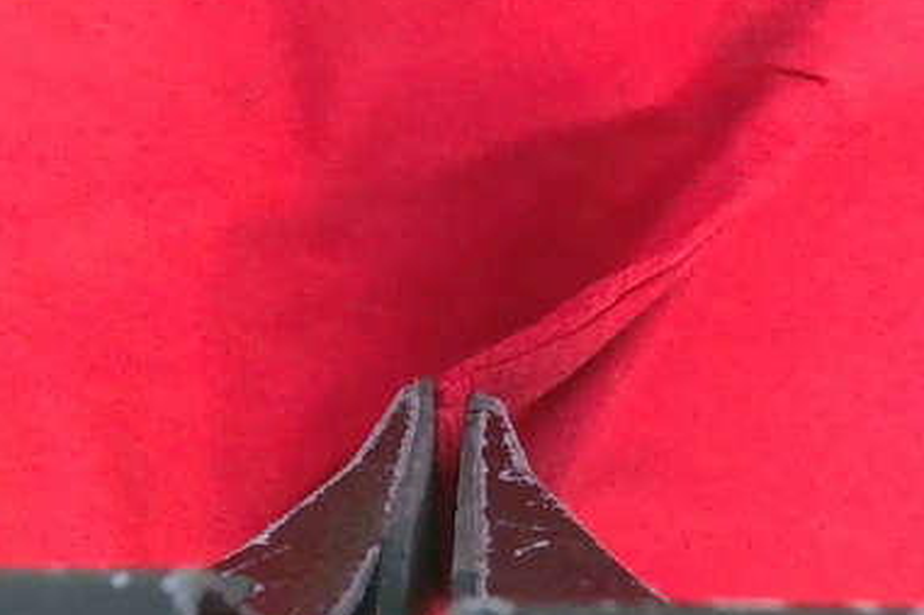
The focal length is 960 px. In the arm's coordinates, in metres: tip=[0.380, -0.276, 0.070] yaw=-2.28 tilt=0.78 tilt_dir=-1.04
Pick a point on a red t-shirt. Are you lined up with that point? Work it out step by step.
Red t-shirt: pixel (767, 100)
Where the gripper would land if lowered straight down: (395, 355)
Error right in the picture ≈ 0.082 m
Error up in the picture ≈ 0.053 m
Picture right, in the arm's axes = (cos(yaw), sin(yaw)) = (cos(-2.28), sin(-2.28)) = (-0.651, -0.759)
Picture up, in the arm's axes = (-sin(yaw), cos(yaw)) = (0.759, -0.651)
Move = error right * picture right + error up * picture up = 0.082 * (-0.651, -0.759) + 0.053 * (0.759, -0.651) = (-0.013, -0.097) m
New position = tip + move = (0.380, -0.276) + (-0.013, -0.097) = (0.367, -0.373) m
Distance to move = sqrt((-0.013)^2 + (-0.097)^2) = 0.098 m
Lined up (within 0.02 m)? 0.098 >= 0.02, so no
